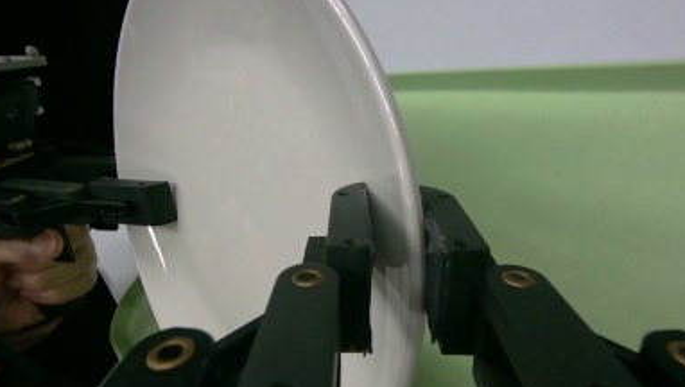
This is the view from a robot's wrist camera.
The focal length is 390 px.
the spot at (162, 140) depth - 201 millimeters
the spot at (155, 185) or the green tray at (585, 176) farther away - the spot at (155, 185)
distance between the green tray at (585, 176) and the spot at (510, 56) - 108 millimeters
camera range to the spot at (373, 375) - 96 millimeters
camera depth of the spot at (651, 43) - 187 millimeters
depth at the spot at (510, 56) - 239 millimeters
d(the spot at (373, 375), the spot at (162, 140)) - 161 millimeters
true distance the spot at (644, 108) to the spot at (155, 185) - 232 millimeters
